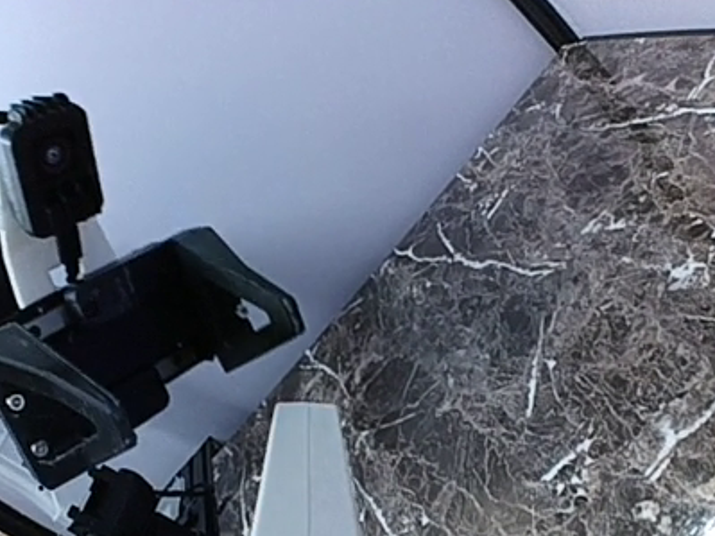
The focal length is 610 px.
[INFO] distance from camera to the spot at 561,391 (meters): 0.386
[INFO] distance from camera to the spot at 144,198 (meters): 0.681
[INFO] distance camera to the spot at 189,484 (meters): 0.732
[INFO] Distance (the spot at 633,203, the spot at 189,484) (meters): 0.612
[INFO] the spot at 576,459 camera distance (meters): 0.339
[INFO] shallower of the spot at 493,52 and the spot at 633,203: spot at 633,203
